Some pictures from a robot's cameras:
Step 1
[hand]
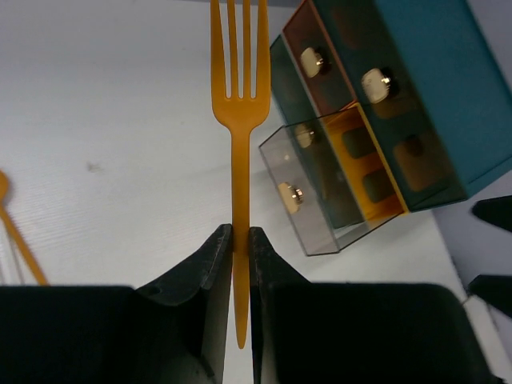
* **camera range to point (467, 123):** 0.380 metres
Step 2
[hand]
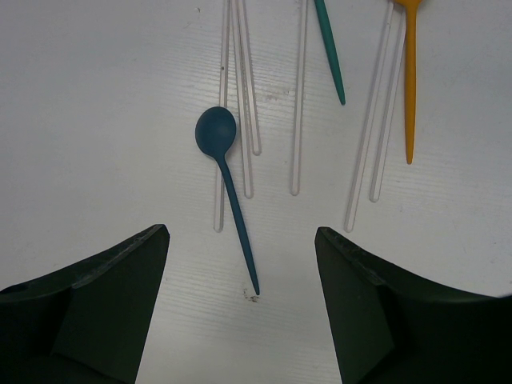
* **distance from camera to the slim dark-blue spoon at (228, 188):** 0.281 metres
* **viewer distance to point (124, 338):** 0.102 metres
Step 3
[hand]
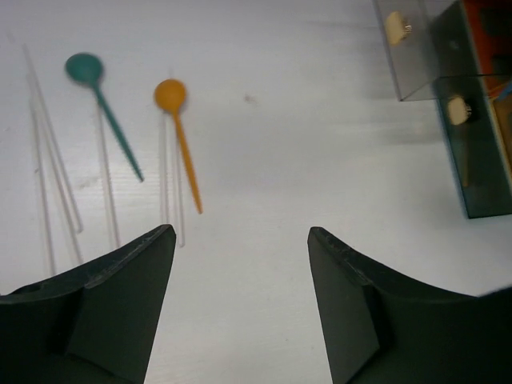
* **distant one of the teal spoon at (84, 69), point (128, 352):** the teal spoon at (84, 69)
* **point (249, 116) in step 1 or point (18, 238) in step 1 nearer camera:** point (249, 116) in step 1
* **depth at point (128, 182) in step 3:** 0.369 metres
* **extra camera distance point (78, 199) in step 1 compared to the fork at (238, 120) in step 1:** 0.249 metres
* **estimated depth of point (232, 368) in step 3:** 0.361 metres
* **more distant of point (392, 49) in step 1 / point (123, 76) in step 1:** point (123, 76) in step 1
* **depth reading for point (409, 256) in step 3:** 0.449 metres
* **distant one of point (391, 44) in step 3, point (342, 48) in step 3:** point (342, 48) in step 3
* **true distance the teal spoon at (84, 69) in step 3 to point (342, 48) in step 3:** 0.372 metres
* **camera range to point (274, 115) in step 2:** 0.281 metres
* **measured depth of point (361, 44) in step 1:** 0.386 metres
